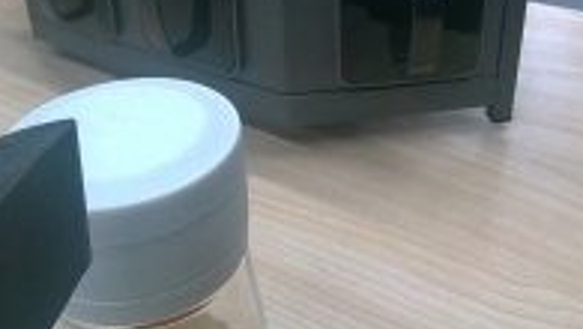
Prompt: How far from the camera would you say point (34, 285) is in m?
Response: 0.084 meters

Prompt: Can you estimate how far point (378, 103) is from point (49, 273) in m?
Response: 0.307 meters

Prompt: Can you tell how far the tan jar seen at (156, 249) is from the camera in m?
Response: 0.147 meters

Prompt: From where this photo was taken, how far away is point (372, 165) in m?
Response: 0.380 meters

